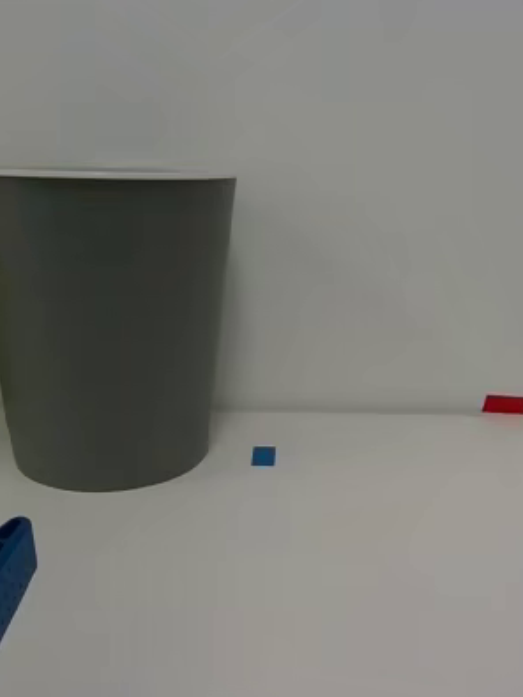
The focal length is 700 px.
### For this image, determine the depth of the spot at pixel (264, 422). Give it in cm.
Depth: 66.1cm.

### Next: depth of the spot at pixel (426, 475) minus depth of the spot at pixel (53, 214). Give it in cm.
The spot at pixel (426, 475) sits 11.6cm further back.

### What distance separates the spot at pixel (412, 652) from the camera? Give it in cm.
35.9cm.

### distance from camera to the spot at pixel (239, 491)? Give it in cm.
Its depth is about 52.5cm.

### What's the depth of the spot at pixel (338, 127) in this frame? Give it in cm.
Approximately 60.9cm.

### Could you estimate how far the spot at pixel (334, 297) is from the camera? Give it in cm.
I'd say 66.0cm.

